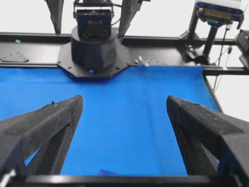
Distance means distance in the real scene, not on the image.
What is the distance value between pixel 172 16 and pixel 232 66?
0.38 metres

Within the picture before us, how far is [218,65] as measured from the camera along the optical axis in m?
0.75

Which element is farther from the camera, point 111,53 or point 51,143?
point 111,53

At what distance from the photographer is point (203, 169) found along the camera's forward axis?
12.2cm

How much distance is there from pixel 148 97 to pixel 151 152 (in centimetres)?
16.4

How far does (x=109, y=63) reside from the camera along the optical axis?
67.9 centimetres

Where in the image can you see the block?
[107,172]

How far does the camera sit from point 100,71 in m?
0.66

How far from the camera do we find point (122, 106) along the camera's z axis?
605 millimetres

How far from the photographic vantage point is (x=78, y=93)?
627 millimetres

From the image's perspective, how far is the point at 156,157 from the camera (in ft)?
1.65

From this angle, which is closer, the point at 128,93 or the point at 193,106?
the point at 193,106

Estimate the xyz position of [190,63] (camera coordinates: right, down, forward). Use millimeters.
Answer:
(215, -86, 765)

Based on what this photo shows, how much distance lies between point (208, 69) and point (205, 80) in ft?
0.14

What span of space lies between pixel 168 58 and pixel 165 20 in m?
0.27

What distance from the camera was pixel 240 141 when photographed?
89 mm

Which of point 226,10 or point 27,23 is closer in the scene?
point 226,10

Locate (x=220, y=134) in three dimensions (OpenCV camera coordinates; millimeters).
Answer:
(37, 16, 92)
